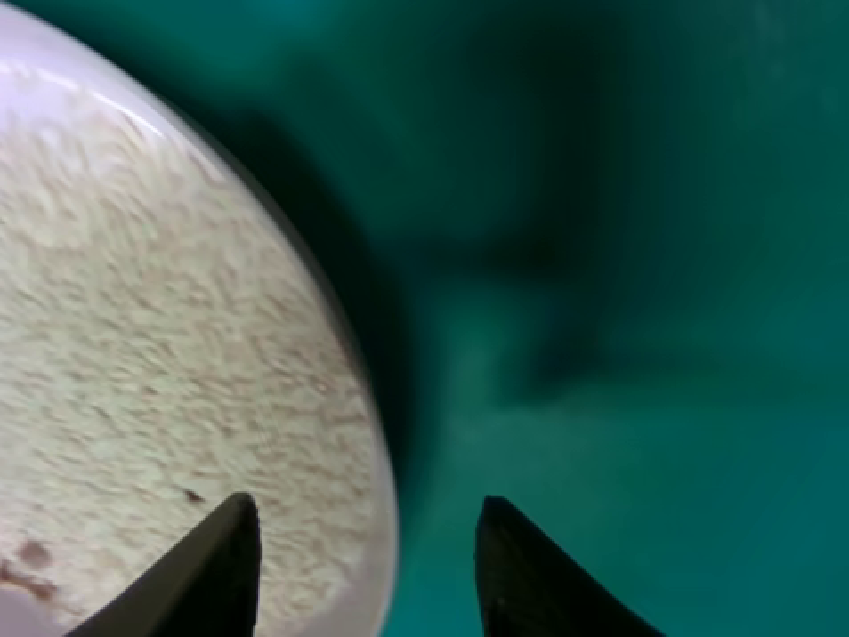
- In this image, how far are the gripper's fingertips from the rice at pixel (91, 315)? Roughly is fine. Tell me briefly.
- The distance from the fingertips to the rice at pixel (91, 315) is 8 centimetres.
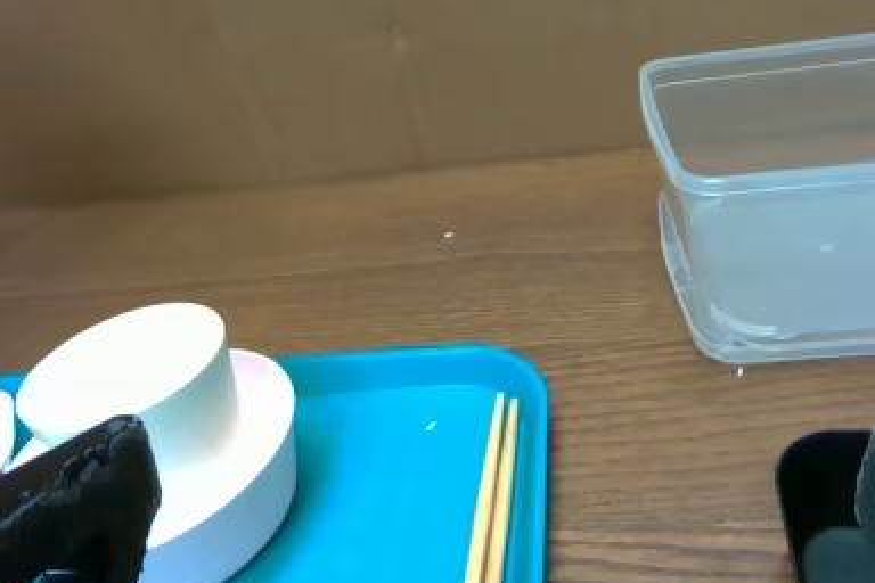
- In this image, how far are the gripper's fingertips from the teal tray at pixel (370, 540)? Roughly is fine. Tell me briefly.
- The distance from the fingertips to the teal tray at pixel (370, 540) is 24 centimetres.
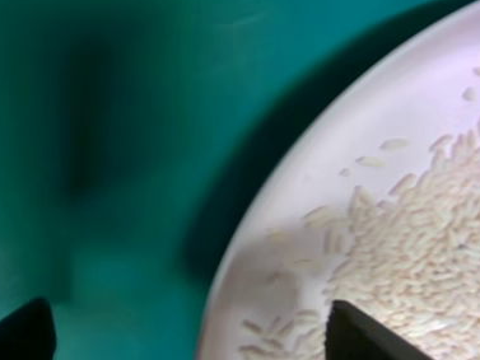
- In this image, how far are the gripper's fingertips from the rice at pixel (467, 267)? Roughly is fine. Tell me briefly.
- The distance from the fingertips to the rice at pixel (467, 267) is 8 centimetres.
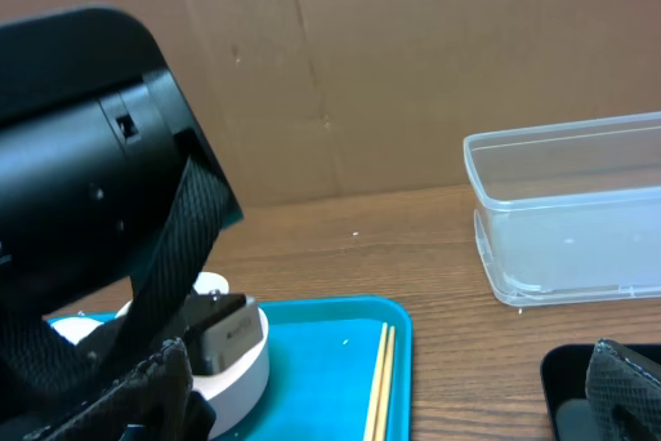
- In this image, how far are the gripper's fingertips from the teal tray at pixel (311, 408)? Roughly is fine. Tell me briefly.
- The distance from the fingertips to the teal tray at pixel (311, 408) is 24 centimetres.
